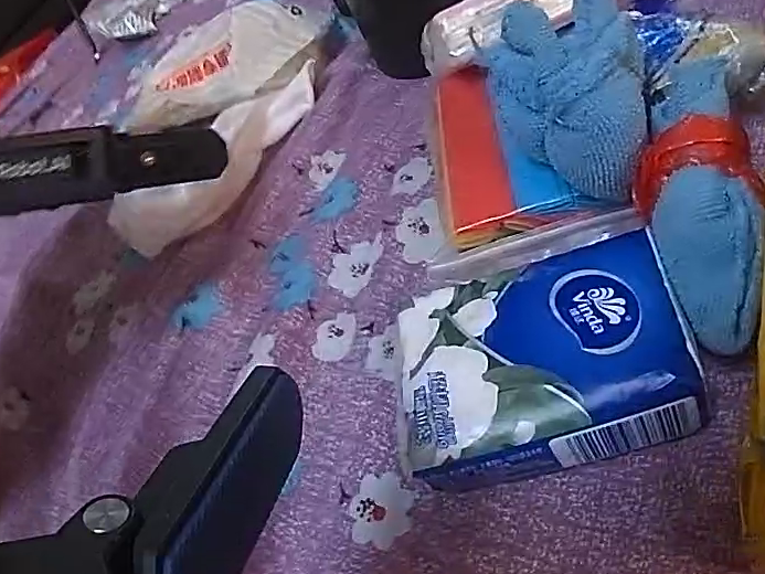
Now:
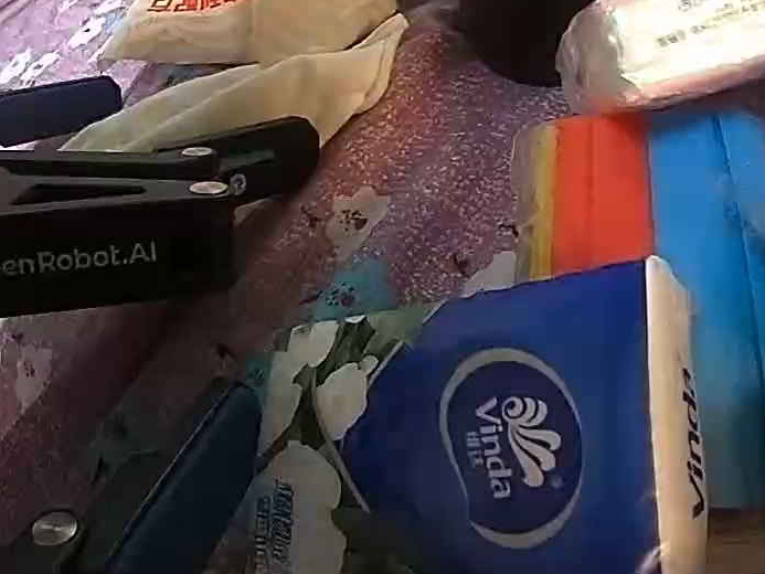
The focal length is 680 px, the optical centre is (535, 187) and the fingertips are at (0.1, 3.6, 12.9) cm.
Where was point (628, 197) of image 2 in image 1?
[476, 111]
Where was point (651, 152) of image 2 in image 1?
[485, 86]
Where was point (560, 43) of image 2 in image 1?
[425, 46]
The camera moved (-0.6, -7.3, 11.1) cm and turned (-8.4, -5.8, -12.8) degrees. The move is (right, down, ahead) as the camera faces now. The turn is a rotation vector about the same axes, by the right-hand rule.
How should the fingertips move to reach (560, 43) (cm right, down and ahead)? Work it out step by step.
In image 1: (425, 46)
Lens distortion: small
Corrected for the turn = (425, 46) rotated by (8.4, 5.8, 12.8) degrees = (537, -74)
Shift in y = -74 - 43 = -117 px
Pixels from centre = -74 - 187 = -261 px
Depth = (focal length * move down - pixels from centre * move ahead) / shift = (680 * (-7.3) - (-261) * 11.1) / (-117) = (-4964 - (-2897.1)) / (-117) = -2066.9 / (-117) = 17.7 cm
Right of the camera = (x - centre x) * depth / focal length = (560 - 535) * 17.7 / 680 = 0.7 cm
Down from the camera = (y - centre y) * depth / focal length = (43 - 187) * 17.7 / 680 = -3.7 cm
From the fingertips = (right, down, depth) - fingertips = (0.7, -3.7, 17.7) - (0.1, 3.6, 12.9) = (0.6, -7.3, 4.8) cm
Between the fingers? no
